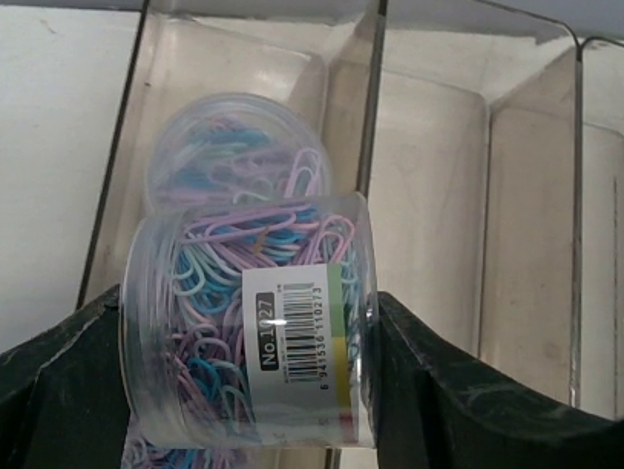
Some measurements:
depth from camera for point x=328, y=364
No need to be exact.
115 mm
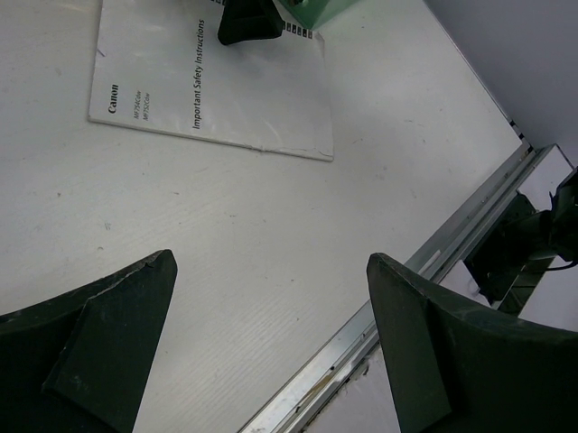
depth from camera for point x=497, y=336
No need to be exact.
62 mm
